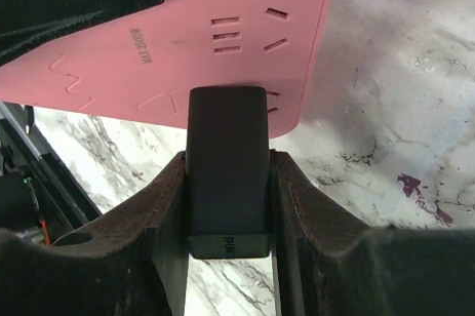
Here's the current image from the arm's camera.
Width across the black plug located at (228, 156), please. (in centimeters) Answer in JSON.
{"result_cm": 2.5}
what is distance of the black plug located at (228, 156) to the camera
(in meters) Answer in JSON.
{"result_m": 0.121}
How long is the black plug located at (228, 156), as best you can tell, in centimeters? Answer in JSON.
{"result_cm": 5.3}
